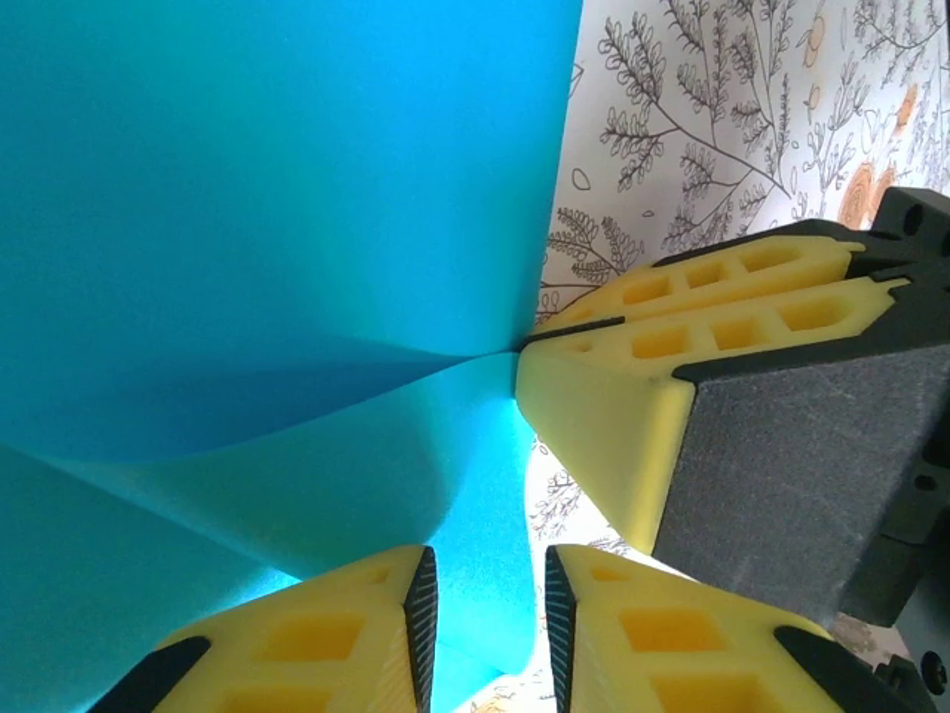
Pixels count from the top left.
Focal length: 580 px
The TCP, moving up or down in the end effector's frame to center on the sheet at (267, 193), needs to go 58 mm up.
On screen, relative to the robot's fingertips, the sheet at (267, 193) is higher.
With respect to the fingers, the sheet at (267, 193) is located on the left.
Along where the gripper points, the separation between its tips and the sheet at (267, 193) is 7 mm.
